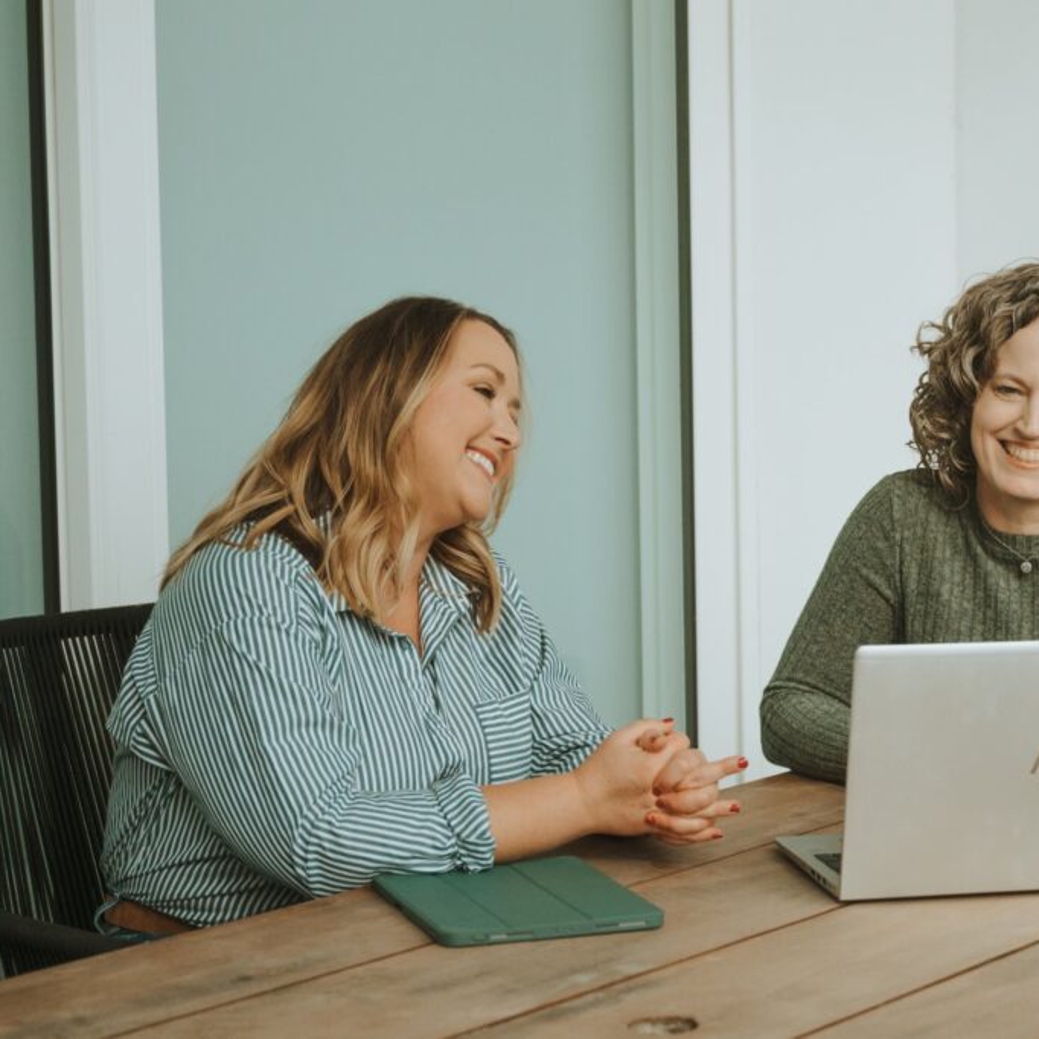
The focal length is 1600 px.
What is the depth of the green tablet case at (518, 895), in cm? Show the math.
Opposite edges: (374, 882), (663, 922)
True size ≈ 23.9 cm
Size in pixels = √((663 - 374)² + (922 - 882)²) = 292 px
Distance = focal length · true size / size in pixels = 1600 · 23.9 / 292 = 131.0 cm
